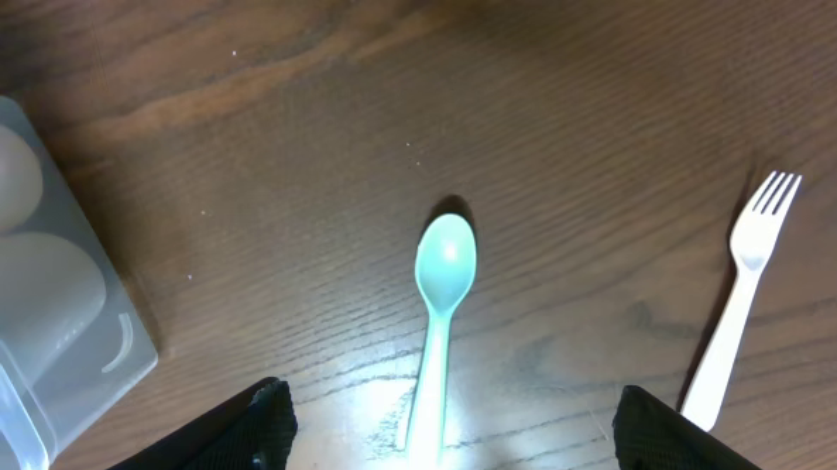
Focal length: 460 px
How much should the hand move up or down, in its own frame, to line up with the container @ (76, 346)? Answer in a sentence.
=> You'd move 5.9 cm down.
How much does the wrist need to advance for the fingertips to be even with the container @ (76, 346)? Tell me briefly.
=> Approx. 10.4 cm.
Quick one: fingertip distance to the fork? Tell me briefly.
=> About 23.5 cm straight-line.
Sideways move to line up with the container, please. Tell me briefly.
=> 17.6 cm left or so.
